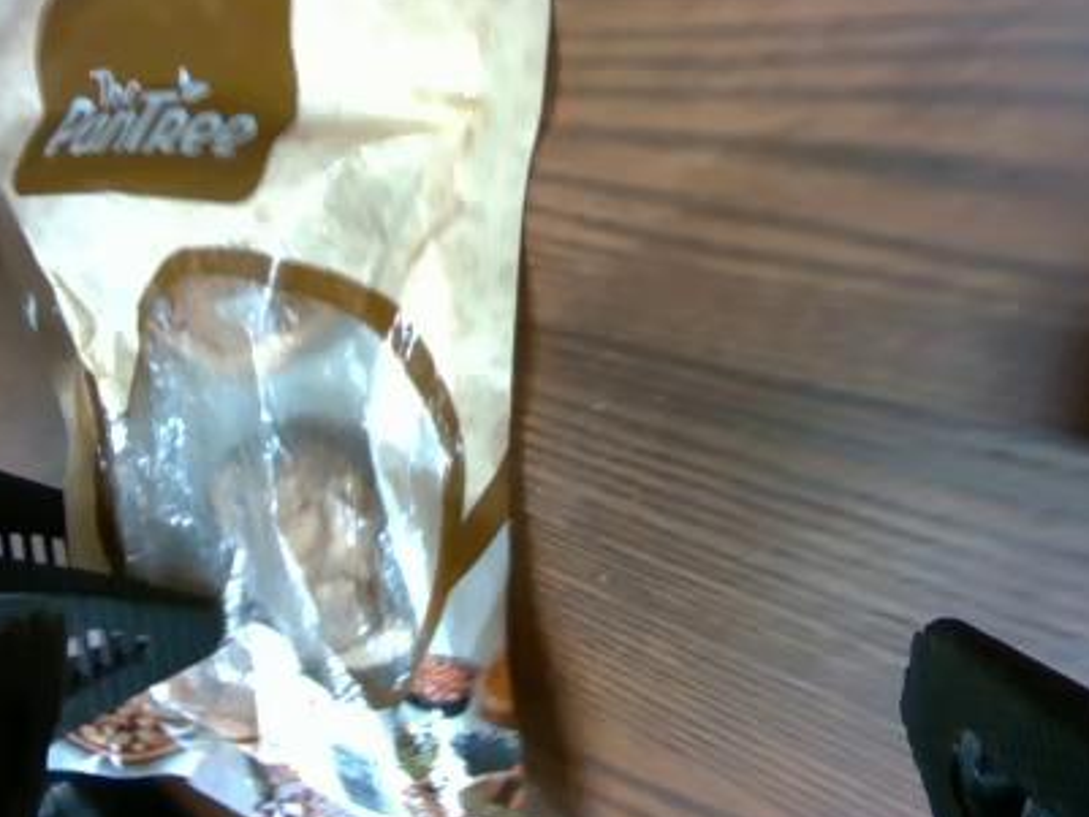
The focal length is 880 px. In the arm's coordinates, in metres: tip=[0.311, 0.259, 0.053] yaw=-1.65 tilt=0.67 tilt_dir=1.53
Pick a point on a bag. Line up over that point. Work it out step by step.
Bag: pixel (259, 85)
Where the gripper would land: (737, 425)
Gap right in the image ≈ -0.090 m
Gap up in the image ≈ 0.044 m
Image right, in the arm's axes = (cos(yaw), sin(yaw)) = (cos(-1.65), sin(-1.65)) = (-0.079, -0.997)
Image up, in the arm's axes = (-sin(yaw), cos(yaw)) = (0.997, -0.079)
Move = gap right × image right + gap up × image up = -0.090 × (-0.079, -0.997) + 0.044 × (0.997, -0.079) = (0.051, 0.086) m
Target = tip + move = (0.311, 0.259) + (0.051, 0.086) = (0.362, 0.345) m
Distance to move = √(0.051² + 0.086²) = 0.100 m
Already lined up (within 0.02 m)? 0.100 ≥ 0.02, so no
